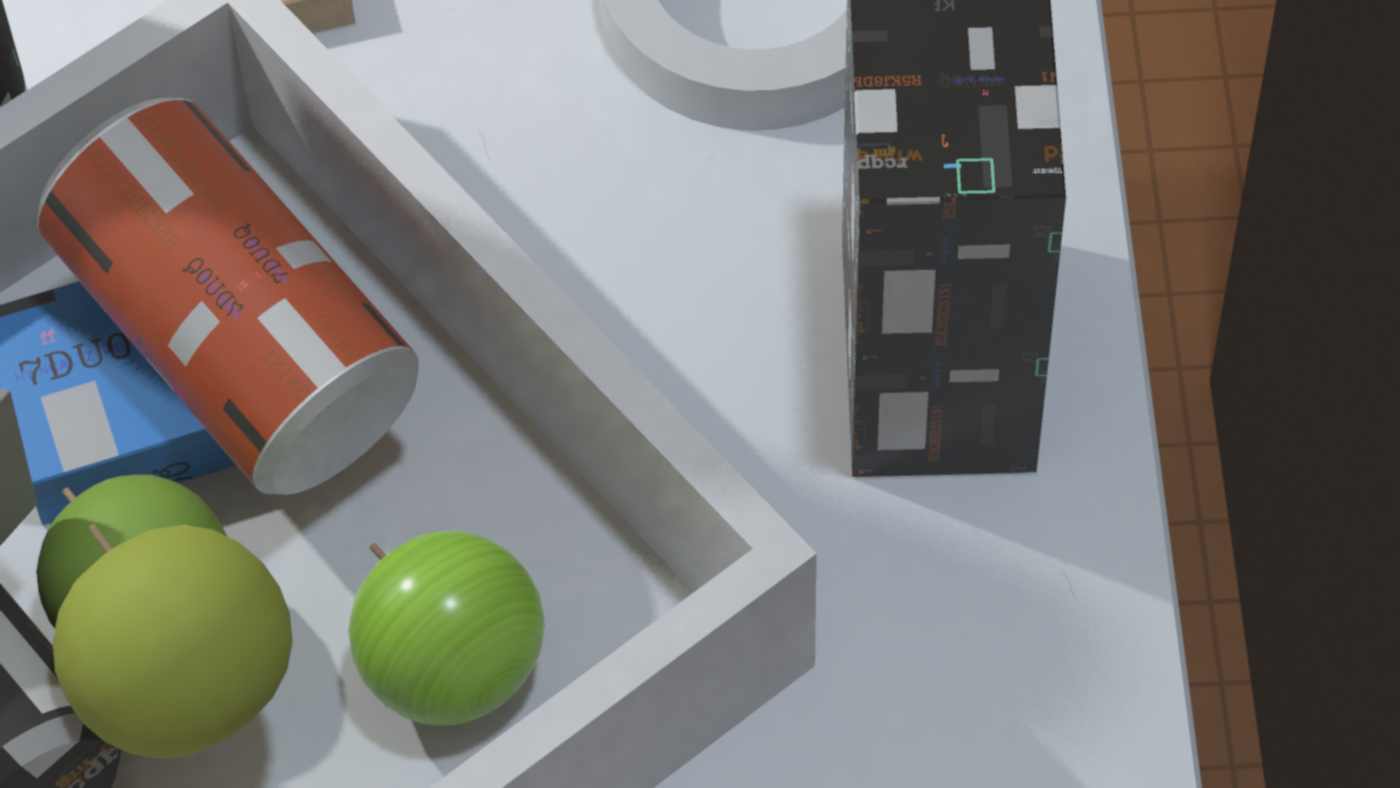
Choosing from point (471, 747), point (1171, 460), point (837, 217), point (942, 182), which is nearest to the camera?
point (942, 182)

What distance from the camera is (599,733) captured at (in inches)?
46.69

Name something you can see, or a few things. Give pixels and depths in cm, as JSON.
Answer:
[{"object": "box", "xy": [950, 233], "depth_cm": 117.8}]

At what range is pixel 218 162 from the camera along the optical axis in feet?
4.118

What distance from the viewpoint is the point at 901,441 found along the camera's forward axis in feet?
4.208

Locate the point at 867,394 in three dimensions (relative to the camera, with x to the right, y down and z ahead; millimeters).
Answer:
(53, 0, 1257)

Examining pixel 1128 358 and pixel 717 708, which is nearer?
pixel 717 708

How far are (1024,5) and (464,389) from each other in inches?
9.64

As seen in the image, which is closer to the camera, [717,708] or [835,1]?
[717,708]

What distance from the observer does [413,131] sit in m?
1.378

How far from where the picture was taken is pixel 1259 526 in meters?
1.961

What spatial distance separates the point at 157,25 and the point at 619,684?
292 millimetres

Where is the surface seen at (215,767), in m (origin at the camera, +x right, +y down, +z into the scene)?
(-0.154, 0.118, 1.249)

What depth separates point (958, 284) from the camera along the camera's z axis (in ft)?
3.944

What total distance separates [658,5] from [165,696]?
346 millimetres

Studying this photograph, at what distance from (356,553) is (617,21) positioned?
217 mm

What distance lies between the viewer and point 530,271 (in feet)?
4.127

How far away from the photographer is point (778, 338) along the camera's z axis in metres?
1.332
